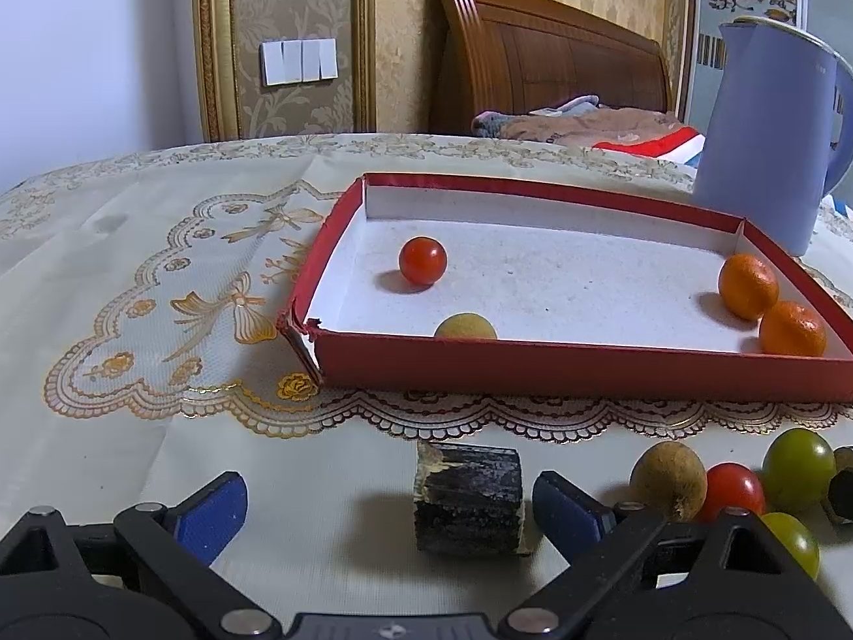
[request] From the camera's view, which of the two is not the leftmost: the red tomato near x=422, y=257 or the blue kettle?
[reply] the blue kettle
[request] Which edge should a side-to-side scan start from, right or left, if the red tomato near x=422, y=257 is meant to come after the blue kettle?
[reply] right
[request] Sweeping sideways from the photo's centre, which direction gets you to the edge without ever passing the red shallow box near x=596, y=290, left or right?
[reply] left
